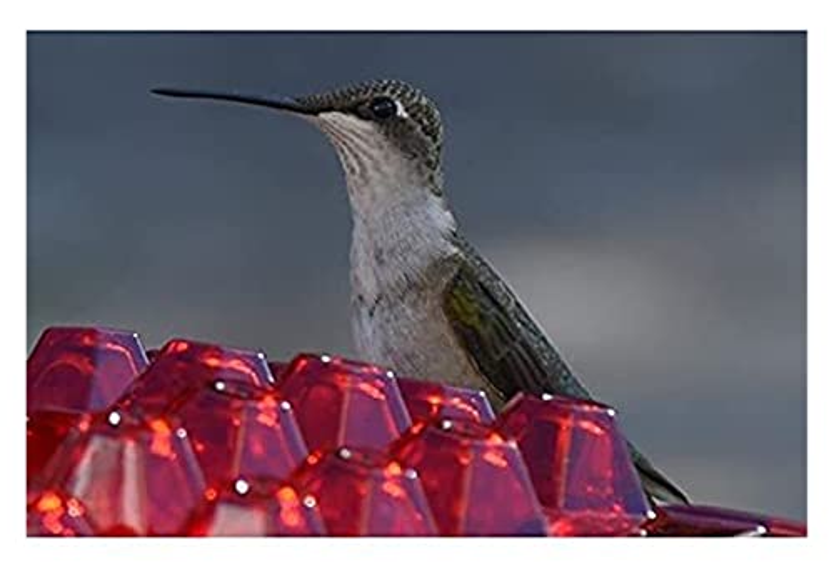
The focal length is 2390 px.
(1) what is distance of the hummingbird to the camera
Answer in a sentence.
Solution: The camera is separated from the hummingbird by 27.1 cm.
